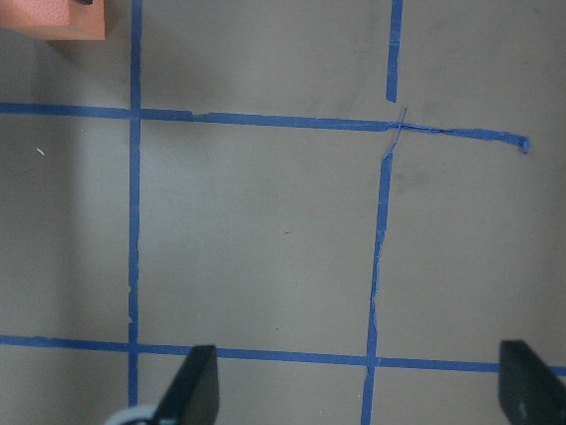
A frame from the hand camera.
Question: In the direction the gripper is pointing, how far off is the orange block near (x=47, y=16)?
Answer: 23 centimetres

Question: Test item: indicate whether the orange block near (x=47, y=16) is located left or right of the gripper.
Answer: left

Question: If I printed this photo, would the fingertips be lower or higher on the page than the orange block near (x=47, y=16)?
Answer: lower

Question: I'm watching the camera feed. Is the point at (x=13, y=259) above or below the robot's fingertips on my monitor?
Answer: above

